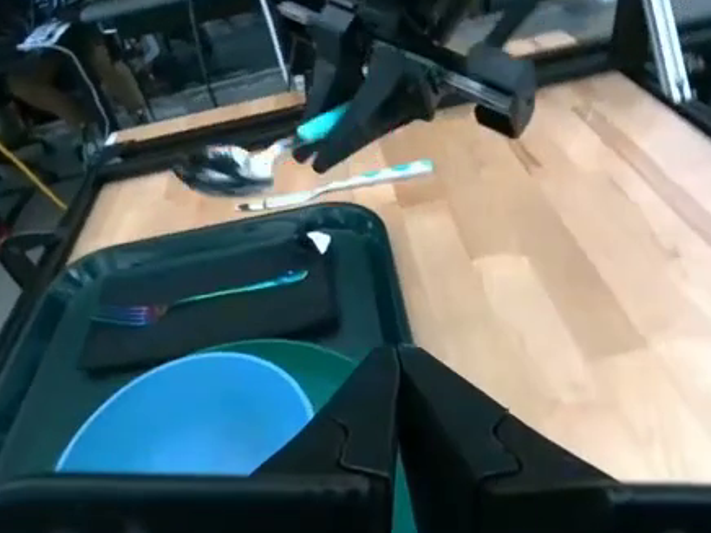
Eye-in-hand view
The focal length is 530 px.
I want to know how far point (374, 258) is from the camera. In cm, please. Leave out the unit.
50.8
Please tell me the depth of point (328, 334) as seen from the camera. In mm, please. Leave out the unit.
445
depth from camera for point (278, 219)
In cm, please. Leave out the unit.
55.5
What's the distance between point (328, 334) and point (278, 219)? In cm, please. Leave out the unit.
16.5
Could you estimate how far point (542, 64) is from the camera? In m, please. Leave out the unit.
0.749
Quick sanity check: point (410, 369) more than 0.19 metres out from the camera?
no
